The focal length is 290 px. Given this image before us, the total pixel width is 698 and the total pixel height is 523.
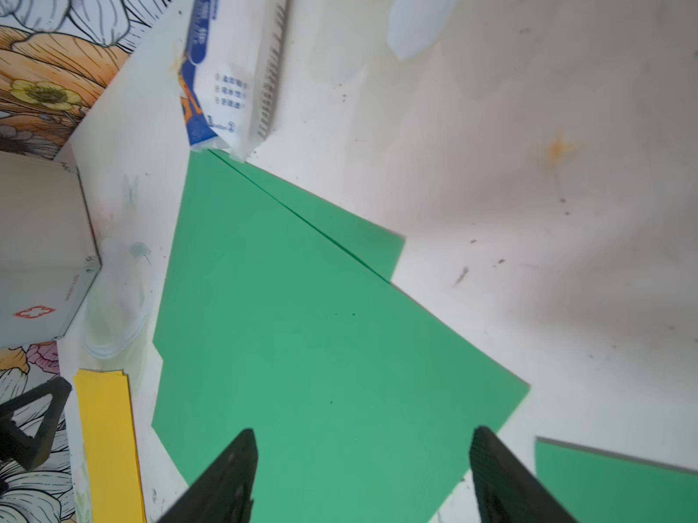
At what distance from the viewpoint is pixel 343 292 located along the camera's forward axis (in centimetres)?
18.4

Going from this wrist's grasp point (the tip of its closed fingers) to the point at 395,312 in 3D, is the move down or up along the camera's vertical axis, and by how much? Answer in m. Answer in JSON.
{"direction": "up", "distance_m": 0.027}

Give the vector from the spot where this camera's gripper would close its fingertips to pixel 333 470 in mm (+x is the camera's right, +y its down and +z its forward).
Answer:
(-16, 78, 100)

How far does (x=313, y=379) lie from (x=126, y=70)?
0.40m

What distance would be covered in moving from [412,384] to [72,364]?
0.68 metres

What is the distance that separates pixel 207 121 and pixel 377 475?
0.24 m

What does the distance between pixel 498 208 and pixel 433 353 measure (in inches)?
2.92

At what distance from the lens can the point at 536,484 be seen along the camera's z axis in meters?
0.07

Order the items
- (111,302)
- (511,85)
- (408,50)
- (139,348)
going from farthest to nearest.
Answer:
(111,302) → (139,348) → (408,50) → (511,85)

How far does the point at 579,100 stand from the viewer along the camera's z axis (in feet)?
0.37

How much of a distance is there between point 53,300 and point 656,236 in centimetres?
63.2

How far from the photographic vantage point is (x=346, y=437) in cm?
18.6

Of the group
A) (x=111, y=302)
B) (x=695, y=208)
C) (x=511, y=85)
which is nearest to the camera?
(x=695, y=208)

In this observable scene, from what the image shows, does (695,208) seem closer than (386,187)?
Yes

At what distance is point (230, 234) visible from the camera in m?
0.25

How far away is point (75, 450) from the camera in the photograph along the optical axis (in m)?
0.55

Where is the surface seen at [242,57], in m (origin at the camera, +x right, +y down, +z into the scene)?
(-0.064, -0.115, 0.186)

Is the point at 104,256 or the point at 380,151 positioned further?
the point at 104,256

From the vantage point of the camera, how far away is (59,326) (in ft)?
1.67

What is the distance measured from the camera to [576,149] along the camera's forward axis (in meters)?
0.11

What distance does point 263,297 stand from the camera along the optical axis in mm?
230

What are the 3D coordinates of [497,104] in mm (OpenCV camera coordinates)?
(67, -65, 131)

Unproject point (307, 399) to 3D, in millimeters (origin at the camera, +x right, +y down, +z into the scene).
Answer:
(-29, 91, 206)

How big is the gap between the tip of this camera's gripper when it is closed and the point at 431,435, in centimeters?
7.8

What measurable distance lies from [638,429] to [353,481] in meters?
0.15

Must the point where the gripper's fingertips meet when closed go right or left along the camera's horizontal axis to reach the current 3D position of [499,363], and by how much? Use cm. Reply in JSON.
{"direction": "right", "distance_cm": 6.5}

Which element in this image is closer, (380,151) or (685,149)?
(685,149)
